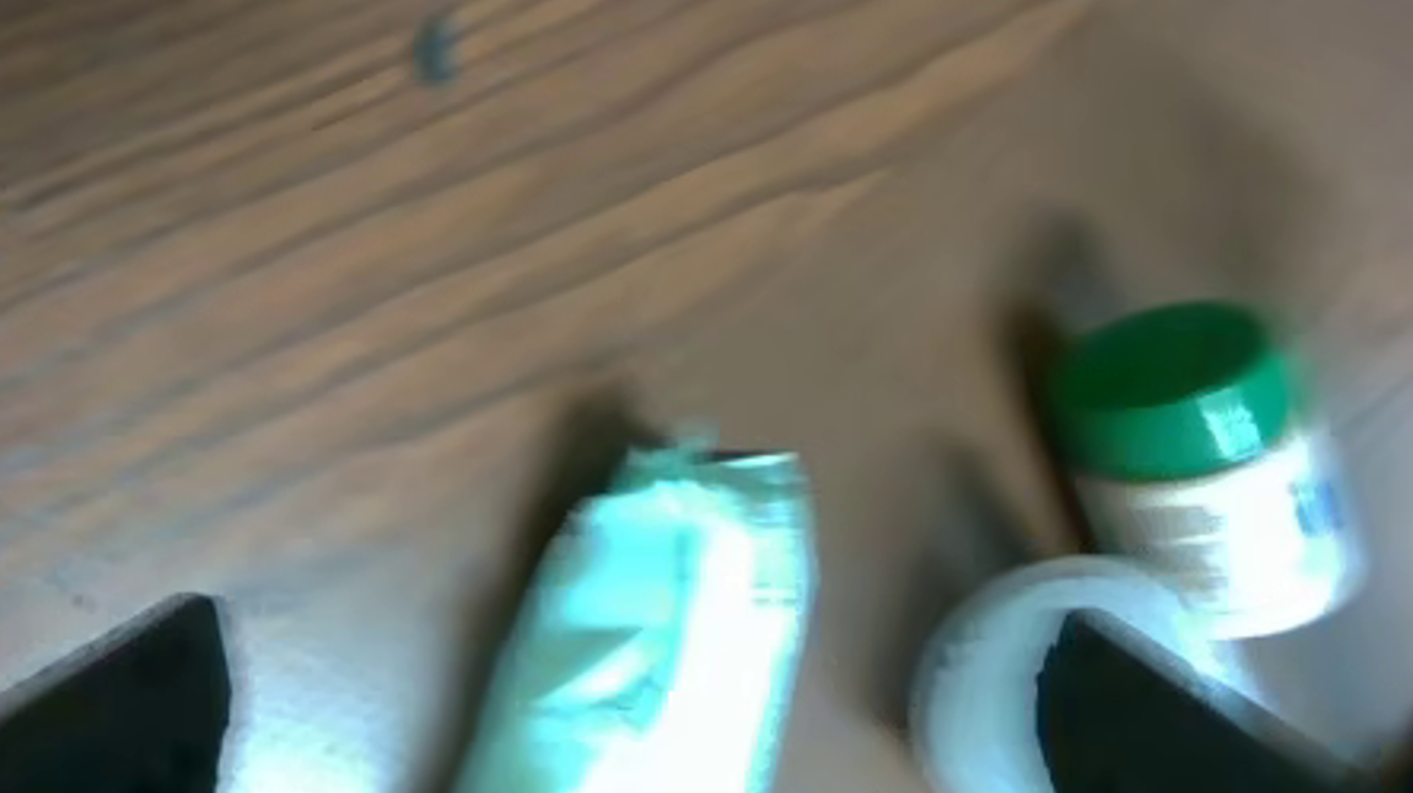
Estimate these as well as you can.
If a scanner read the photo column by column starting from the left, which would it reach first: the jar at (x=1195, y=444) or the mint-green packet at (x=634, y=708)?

The mint-green packet

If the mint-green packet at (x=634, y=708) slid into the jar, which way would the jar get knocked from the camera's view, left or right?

Right

